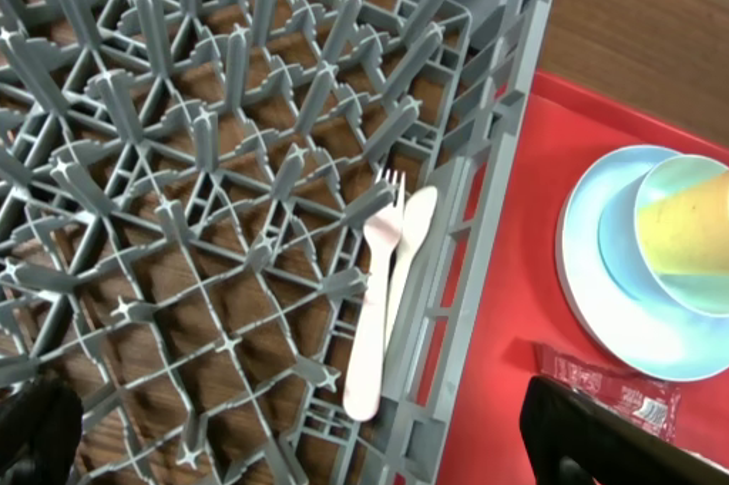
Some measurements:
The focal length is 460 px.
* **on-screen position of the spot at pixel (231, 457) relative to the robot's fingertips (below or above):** below
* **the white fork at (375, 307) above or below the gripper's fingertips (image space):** above
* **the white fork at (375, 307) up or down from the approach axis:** down
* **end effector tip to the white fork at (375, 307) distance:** 20.1 cm
